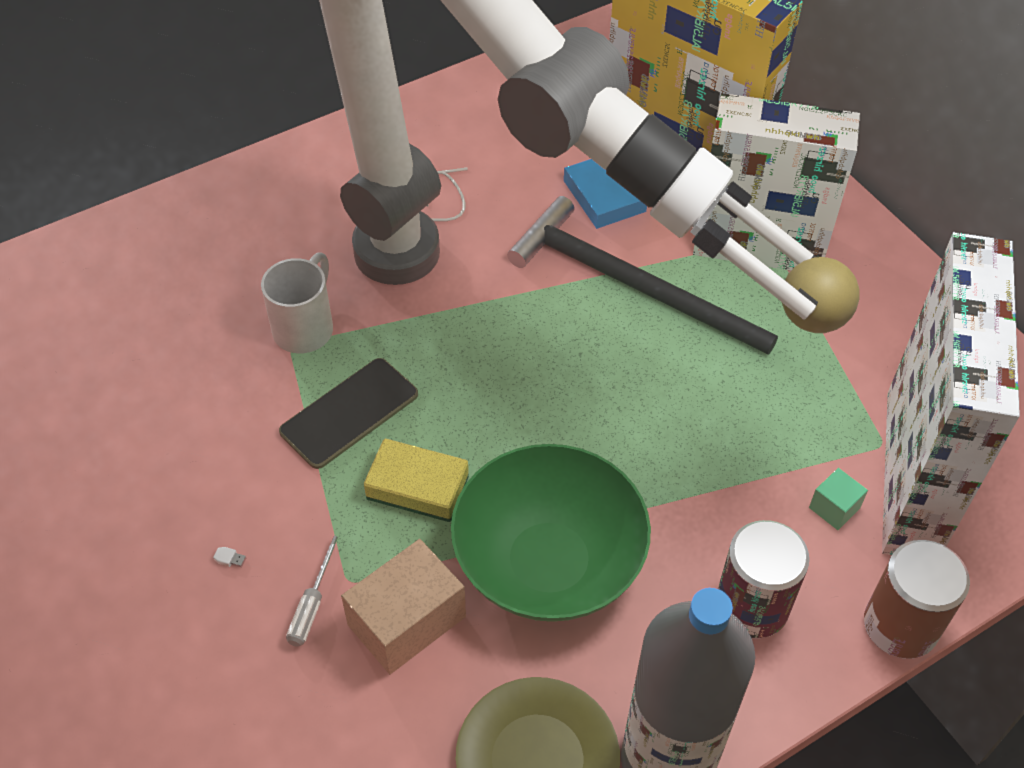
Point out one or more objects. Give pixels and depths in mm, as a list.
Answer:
- sponge [416, 479]: 1332 mm
- box [784, 170]: 1423 mm

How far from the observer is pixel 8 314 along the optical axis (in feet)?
4.93

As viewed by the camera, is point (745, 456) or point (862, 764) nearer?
point (745, 456)

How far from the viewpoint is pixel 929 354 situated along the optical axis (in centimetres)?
124.3

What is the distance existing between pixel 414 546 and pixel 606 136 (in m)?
0.44

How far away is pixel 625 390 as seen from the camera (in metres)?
1.44

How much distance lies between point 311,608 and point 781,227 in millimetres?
692

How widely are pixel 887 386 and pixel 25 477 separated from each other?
0.95m

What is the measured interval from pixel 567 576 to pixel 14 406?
645 millimetres

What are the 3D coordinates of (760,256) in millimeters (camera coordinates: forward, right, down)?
(1538, 298, -153)

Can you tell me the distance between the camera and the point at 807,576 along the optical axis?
130.2 cm

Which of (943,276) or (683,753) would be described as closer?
(683,753)

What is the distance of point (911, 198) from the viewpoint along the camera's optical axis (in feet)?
5.17

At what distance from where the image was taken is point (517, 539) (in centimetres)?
132.1

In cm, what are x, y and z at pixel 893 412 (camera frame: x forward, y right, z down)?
(138.2, 41.2, 3.1)

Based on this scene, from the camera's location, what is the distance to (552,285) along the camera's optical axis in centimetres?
153.2

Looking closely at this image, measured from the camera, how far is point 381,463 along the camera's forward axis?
4.407 feet

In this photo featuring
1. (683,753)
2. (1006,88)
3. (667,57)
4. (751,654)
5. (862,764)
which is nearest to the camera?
(751,654)
